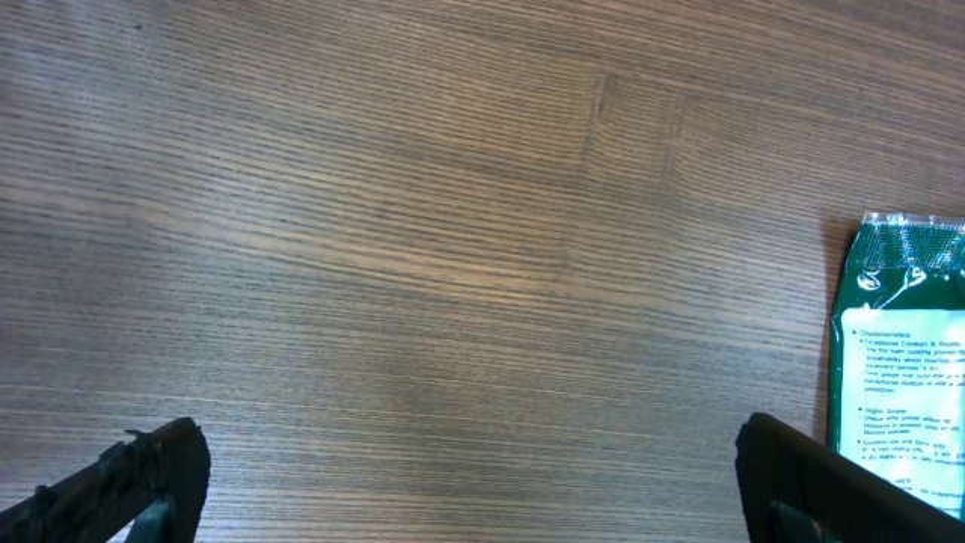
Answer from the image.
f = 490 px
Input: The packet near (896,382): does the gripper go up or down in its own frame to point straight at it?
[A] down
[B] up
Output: [A]
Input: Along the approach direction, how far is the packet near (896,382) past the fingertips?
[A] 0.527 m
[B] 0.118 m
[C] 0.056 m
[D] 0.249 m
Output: [B]
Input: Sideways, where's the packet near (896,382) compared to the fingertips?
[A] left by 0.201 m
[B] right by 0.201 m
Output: [B]
